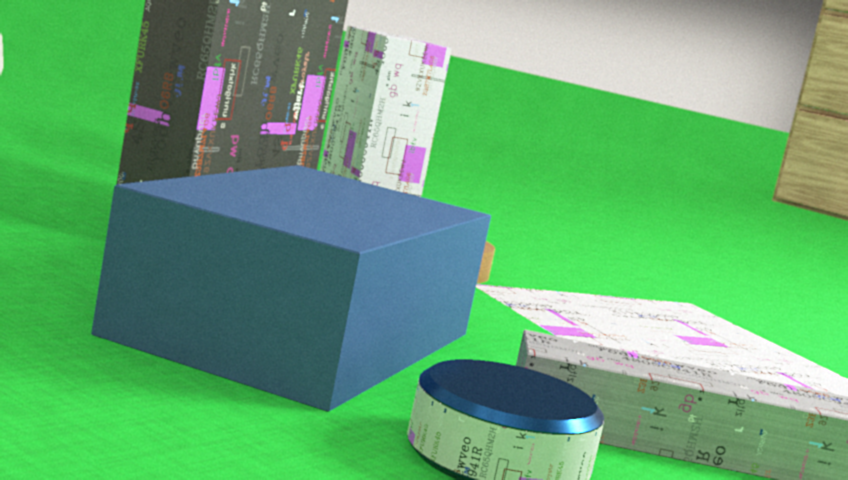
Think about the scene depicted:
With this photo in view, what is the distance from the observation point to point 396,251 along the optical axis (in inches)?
23.70

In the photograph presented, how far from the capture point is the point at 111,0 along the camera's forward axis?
4516mm

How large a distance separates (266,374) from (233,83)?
295 mm

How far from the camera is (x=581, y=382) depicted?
1.971ft

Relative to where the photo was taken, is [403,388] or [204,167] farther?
[204,167]

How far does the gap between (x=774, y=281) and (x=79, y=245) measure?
2.347 ft

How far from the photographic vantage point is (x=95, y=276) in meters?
0.723

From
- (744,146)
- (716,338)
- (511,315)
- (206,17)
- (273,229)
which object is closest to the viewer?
(273,229)

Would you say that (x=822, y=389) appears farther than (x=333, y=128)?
No

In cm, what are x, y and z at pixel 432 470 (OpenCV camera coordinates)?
(0.4, 10.0, 52.6)

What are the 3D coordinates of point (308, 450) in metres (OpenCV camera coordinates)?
(-0.049, 0.090, 0.520)

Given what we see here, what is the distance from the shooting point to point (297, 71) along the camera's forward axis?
2.895 feet

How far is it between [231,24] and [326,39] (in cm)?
12.2

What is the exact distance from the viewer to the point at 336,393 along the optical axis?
57.4 centimetres

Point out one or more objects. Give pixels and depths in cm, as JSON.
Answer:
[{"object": "can", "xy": [503, 423], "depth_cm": 50.7}]

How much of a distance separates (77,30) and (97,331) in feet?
7.206

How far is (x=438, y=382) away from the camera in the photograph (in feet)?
1.748

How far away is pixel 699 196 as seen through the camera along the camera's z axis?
6.150 ft
